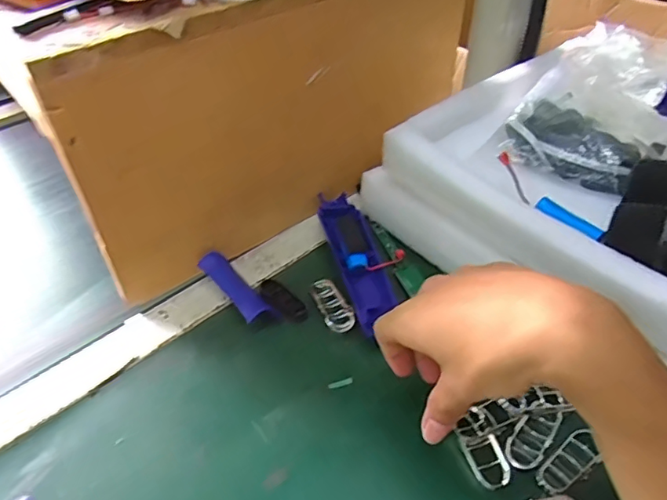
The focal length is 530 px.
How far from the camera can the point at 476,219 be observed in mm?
396

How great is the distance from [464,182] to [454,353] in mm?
168

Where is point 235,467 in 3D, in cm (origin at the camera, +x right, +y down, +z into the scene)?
(-6.2, 13.7, 33.5)

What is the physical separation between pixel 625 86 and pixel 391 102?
0.224 m

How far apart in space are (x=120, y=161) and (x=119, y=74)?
0.196 ft

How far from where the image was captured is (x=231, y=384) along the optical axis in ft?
1.242

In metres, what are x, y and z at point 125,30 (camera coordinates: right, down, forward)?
(-0.126, -0.132, 0.321)

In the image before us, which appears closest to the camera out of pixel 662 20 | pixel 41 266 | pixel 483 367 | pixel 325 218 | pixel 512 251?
pixel 483 367

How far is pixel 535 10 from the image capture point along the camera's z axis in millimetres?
552

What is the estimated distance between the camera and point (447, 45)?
0.523 metres

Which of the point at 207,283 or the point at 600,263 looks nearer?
the point at 600,263

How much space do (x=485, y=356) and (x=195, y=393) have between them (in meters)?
0.215

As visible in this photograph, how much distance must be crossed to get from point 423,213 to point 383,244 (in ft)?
0.181

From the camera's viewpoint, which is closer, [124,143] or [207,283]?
[124,143]

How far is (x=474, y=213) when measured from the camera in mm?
395

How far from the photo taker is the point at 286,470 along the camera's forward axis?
33.0 centimetres

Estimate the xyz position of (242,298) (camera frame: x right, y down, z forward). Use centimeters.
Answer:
(-7.3, 3.8, 42.2)

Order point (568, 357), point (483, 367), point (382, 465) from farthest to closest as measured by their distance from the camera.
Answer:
point (382, 465) → point (483, 367) → point (568, 357)

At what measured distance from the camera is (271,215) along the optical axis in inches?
19.02

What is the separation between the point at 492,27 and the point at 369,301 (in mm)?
334

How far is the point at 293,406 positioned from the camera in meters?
0.364

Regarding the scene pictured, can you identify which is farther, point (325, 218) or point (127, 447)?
point (325, 218)

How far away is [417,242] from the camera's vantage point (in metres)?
0.471
